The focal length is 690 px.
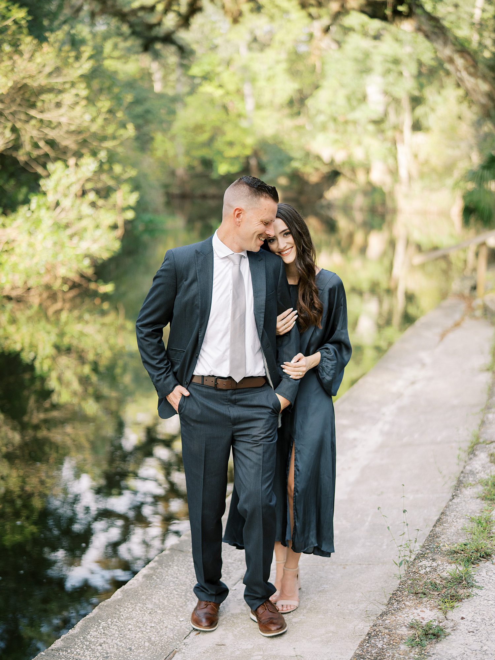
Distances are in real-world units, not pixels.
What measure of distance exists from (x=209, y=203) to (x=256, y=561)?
45.3 meters

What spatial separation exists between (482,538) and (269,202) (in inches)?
73.7

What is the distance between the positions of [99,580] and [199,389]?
2418 millimetres

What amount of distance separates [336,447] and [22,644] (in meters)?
3.10

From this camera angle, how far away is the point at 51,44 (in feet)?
41.8

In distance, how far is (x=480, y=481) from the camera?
394 centimetres

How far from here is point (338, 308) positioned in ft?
11.5

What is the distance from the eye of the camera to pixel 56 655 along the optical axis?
11.3 ft

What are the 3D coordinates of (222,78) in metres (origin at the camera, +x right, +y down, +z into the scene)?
(-1.84, -18.32, 50.12)

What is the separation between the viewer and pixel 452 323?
12.7 metres

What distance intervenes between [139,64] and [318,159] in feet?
46.8

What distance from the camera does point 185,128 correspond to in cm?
5100

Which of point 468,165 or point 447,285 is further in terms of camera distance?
point 468,165

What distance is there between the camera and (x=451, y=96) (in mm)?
37062

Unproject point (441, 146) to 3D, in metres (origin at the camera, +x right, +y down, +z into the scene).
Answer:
(10.67, -10.11, 37.97)

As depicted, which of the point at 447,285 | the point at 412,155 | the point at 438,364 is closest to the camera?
the point at 438,364

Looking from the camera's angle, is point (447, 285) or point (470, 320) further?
point (447, 285)

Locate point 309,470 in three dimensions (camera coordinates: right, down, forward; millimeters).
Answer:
(304, 691, 3396)

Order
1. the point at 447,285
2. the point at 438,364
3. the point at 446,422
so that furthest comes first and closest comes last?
the point at 447,285 → the point at 438,364 → the point at 446,422

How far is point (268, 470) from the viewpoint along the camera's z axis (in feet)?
10.7

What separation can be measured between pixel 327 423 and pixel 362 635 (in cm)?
104

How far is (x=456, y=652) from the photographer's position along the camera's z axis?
2465 millimetres

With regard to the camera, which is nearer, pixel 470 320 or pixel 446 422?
pixel 446 422
